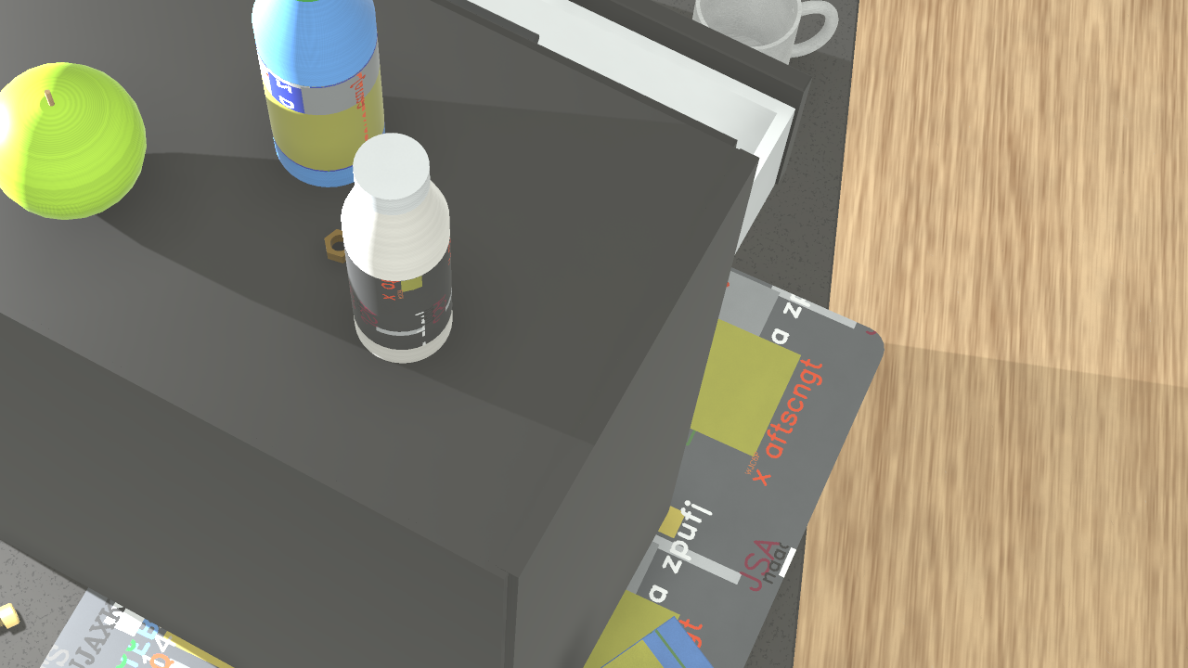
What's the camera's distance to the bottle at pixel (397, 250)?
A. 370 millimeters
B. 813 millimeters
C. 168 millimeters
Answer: B. 813 millimeters
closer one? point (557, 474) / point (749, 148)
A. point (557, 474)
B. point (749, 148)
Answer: A. point (557, 474)
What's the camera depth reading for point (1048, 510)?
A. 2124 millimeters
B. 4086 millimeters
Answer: A. 2124 millimeters
